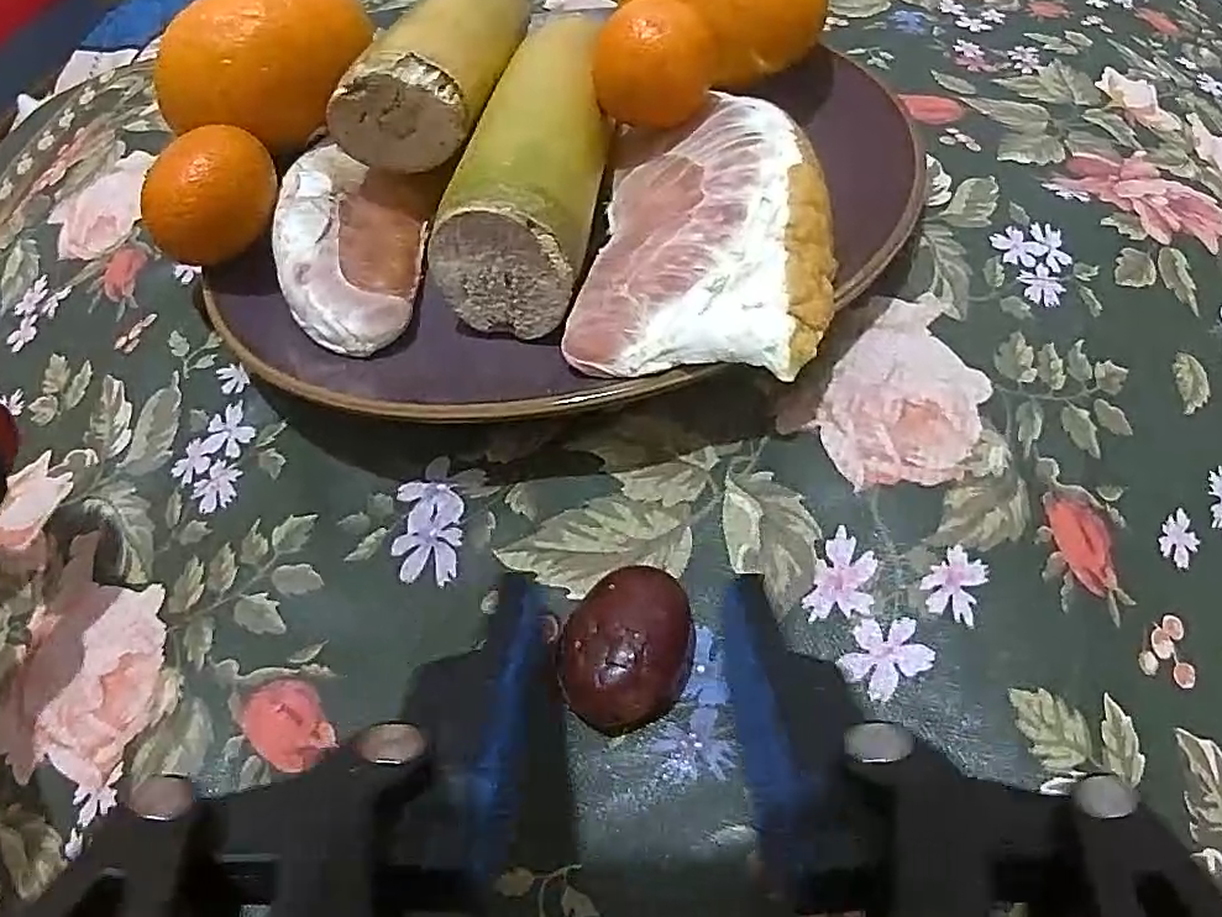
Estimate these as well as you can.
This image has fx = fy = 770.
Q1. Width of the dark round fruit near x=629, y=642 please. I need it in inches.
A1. 0.8 inches

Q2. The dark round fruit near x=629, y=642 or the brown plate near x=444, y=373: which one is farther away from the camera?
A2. The brown plate

